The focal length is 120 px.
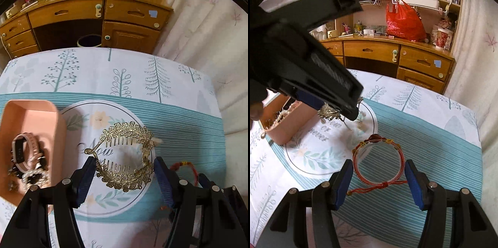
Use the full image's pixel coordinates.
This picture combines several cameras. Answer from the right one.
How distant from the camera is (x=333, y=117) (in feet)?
0.457

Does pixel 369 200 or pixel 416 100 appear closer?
pixel 369 200

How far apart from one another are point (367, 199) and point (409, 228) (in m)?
0.075

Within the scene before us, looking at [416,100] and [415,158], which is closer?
[415,158]

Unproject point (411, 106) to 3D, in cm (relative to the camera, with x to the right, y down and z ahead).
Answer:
(8.8, -4.2, 26.2)

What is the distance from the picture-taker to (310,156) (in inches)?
6.97

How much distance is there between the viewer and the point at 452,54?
23.68 inches

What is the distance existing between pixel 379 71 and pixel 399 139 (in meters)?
0.876

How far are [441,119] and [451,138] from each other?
0.175ft

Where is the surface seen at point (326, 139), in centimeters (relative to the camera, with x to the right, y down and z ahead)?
(-8.7, 2.7, 20.1)

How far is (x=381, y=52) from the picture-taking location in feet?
2.351

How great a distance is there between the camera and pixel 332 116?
0.139 m

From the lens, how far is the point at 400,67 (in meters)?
0.735

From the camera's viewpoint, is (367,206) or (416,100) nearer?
(367,206)

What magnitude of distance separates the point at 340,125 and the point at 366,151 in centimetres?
7.7

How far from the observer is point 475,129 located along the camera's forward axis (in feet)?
0.720

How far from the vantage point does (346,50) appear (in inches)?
32.77
